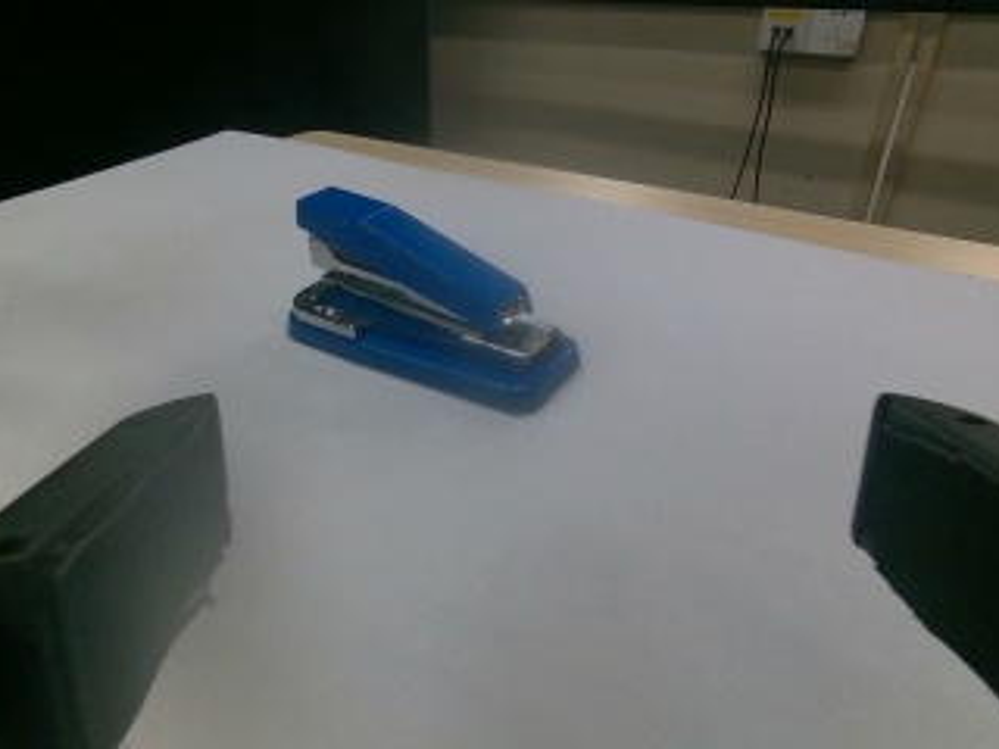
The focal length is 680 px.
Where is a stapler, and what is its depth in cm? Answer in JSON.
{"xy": [413, 310], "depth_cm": 28.8}
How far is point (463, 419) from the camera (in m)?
0.260
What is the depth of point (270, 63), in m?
1.041
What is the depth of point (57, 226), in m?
0.454
